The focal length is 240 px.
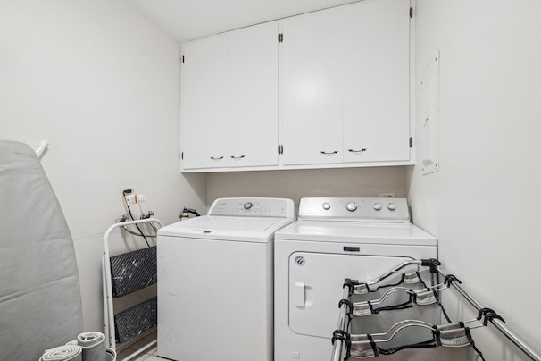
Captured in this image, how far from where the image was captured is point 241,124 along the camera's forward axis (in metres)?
2.04

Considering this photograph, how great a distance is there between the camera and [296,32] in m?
1.88

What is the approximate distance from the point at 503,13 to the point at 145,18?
2.26 m

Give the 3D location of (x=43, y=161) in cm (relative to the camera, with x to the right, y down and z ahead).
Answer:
(-122, -10, 131)

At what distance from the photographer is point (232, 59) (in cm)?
207

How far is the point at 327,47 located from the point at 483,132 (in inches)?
53.9

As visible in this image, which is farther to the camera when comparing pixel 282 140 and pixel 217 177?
pixel 217 177

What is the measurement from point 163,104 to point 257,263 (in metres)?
1.59

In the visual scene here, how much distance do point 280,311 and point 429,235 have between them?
3.09 feet

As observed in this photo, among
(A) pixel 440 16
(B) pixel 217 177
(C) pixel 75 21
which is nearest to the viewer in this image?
(A) pixel 440 16

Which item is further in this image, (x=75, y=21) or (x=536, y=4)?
(x=75, y=21)

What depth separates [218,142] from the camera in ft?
6.98

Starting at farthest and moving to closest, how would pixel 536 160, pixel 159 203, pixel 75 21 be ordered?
pixel 159 203 > pixel 75 21 > pixel 536 160

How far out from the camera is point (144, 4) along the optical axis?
1828 mm

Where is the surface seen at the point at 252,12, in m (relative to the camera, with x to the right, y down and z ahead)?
(-0.14, -1.31, 1.87)

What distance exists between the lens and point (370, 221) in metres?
1.74

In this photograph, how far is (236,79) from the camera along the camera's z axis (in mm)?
2056

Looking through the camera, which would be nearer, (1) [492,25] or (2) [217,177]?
(1) [492,25]

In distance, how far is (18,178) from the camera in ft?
3.52

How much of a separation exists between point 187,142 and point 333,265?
1681 millimetres

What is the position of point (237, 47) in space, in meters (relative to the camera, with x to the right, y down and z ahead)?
(-0.28, -1.13, 2.06)

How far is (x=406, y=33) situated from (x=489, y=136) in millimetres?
1269

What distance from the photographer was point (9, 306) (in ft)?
3.10
